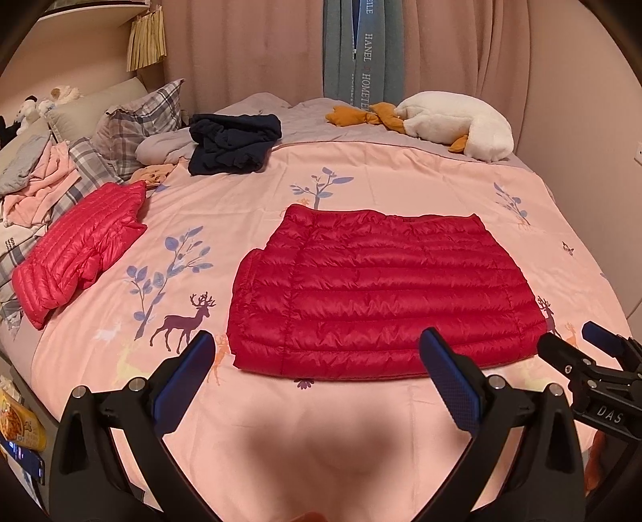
Where along the depth axis is pixel column 291, row 407, counting from the camera? A rough figure will do.
The distance from the camera to pixel column 291, row 407 is 0.24 meters.
Where along the depth axis is pixel column 419, row 102, counting from the camera? A rough figure will do.
The distance from the camera to pixel column 419, row 102 is 0.72 meters.
Where along the depth axis is pixel column 268, row 219, counting from the camera? A rough figure will do.
The distance from the camera to pixel column 268, row 219 is 0.51 meters.
Where along the depth axis is pixel column 290, row 144, counting from the camera? A rough figure will do.
The distance from the camera to pixel column 290, row 144 is 0.71 meters.
